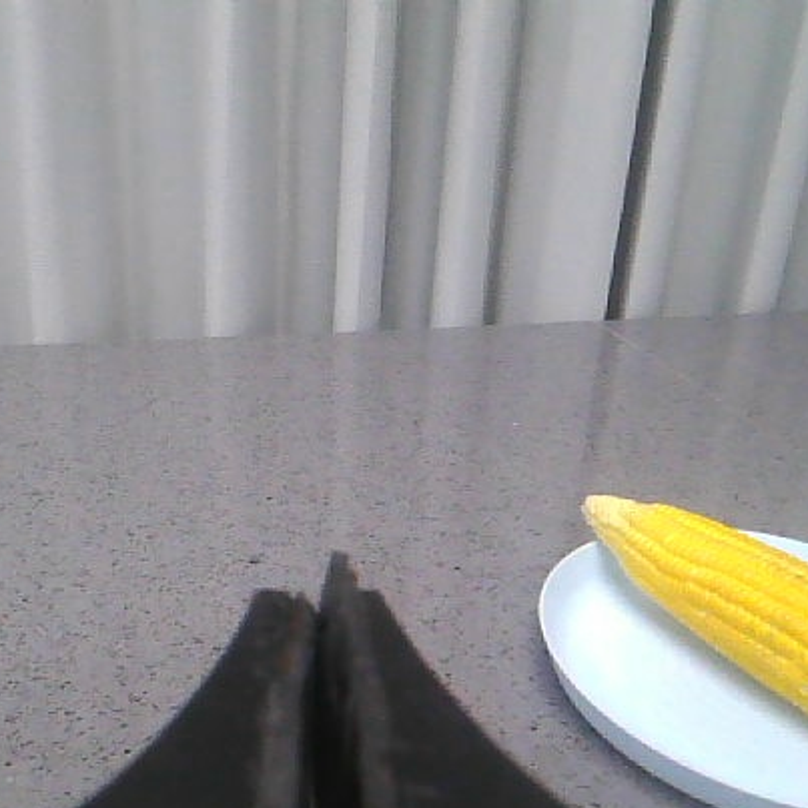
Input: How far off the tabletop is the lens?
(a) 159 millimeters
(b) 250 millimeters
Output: b
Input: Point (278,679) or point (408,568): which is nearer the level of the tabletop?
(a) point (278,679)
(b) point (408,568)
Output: b
